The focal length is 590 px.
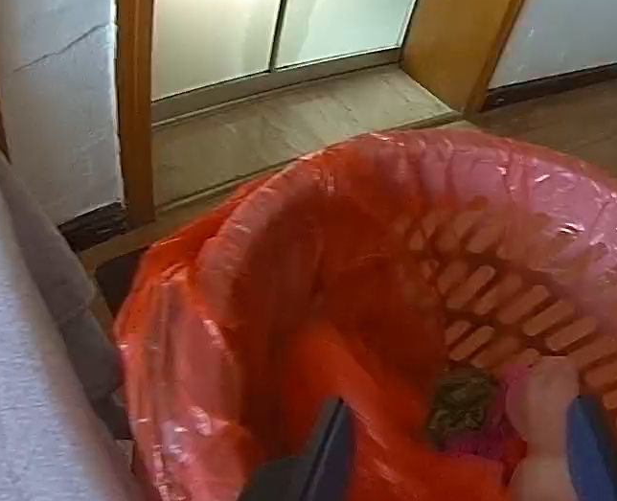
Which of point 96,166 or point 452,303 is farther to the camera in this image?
point 96,166

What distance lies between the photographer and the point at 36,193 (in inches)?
37.81

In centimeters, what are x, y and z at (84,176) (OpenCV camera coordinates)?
(-41.1, -13.1, 100.8)

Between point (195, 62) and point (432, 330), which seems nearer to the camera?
point (432, 330)

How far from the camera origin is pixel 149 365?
0.188 metres

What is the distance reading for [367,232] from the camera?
0.983 ft

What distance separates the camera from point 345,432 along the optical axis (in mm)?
109

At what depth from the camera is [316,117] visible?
4.935 ft

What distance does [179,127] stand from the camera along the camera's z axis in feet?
4.586

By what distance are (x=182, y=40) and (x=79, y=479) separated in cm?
125.7

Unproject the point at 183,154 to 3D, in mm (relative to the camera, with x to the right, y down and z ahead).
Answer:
(-296, -218, 1336)

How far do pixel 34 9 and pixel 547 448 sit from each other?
0.833m

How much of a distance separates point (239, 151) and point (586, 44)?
122.3 centimetres

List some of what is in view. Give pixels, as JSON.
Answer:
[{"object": "white plastic bag", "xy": [548, 459]}, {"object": "red plastic bag", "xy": [409, 488]}]

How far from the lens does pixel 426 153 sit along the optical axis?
0.291 metres

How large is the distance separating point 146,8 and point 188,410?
2.661 feet

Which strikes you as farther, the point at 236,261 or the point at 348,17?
the point at 348,17

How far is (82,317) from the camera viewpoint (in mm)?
405
